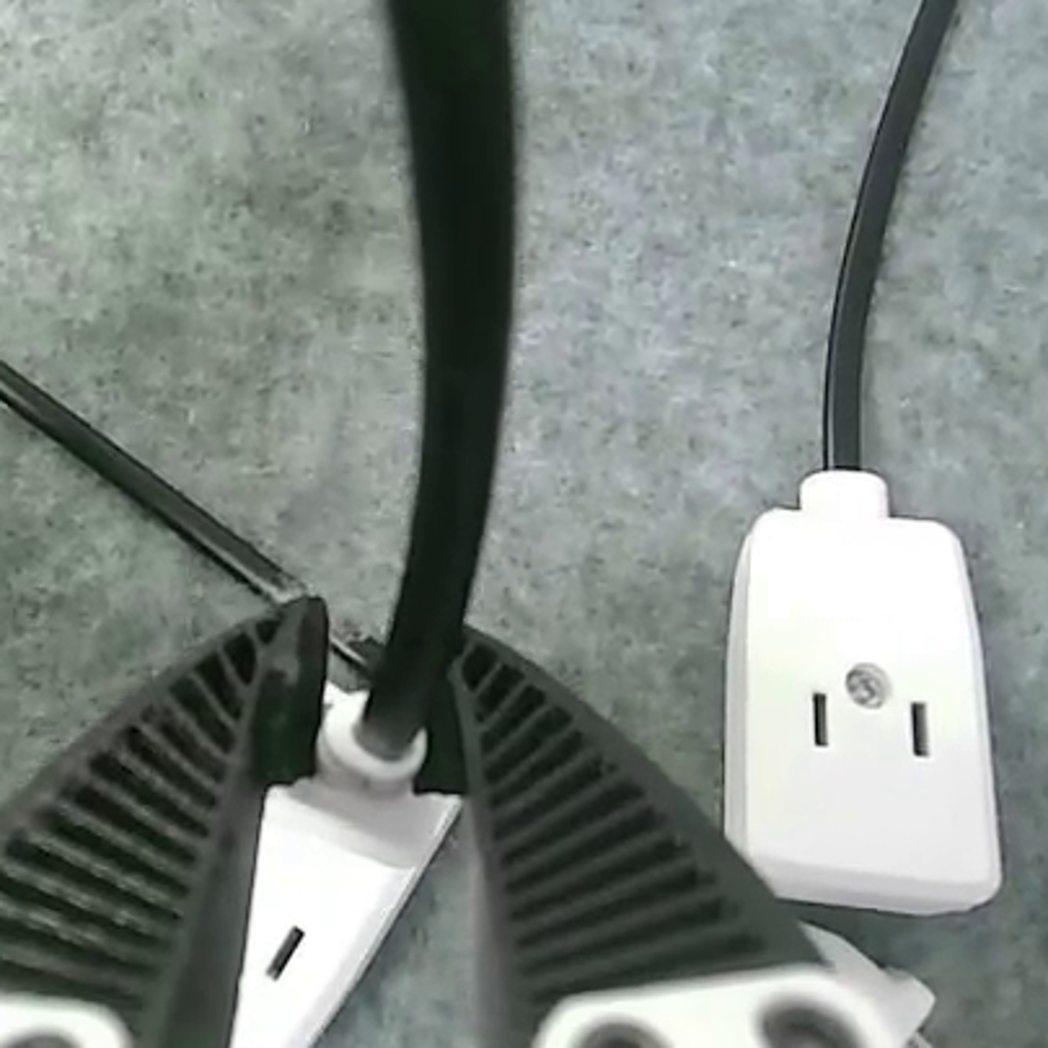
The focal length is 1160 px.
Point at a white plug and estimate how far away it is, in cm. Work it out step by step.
Pixel: (862, 790)
Endpoints: (862, 474), (862, 906)
Size in the image = 906 - 474 = 432 px
Real size ≈ 5.7 cm
Depth = focal length · real size / size in the image = 1160 · 5.7 / 432 = 15.3 cm
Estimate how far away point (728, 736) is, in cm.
15.8
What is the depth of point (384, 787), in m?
0.122
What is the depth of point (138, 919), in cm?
8.5
